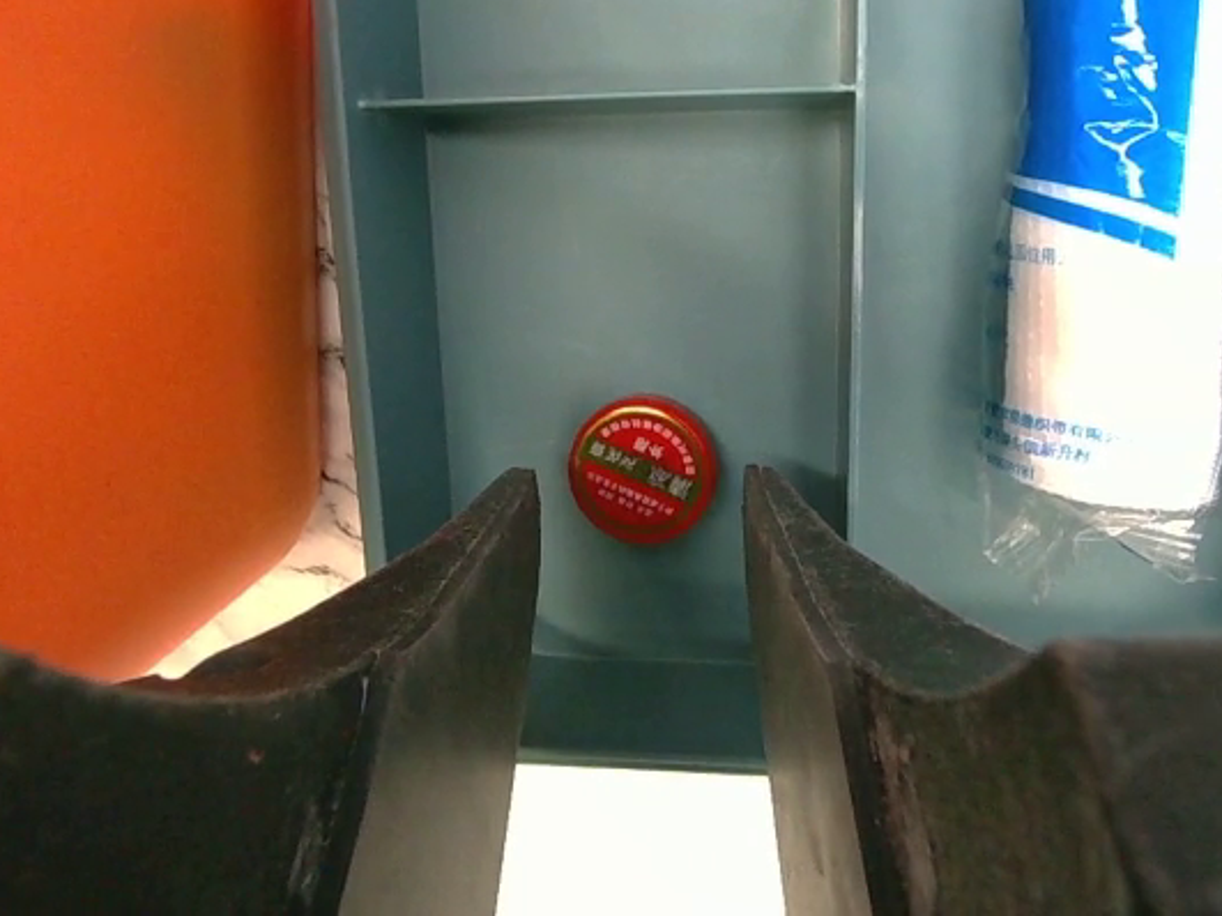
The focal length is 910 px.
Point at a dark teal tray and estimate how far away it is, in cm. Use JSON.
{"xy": [627, 226], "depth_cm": 15.7}
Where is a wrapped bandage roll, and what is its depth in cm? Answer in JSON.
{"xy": [1135, 249], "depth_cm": 12.2}
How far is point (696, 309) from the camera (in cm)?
15.9
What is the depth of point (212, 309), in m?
0.129
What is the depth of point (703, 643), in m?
0.171
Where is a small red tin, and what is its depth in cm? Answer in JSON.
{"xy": [645, 459], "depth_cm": 15.8}
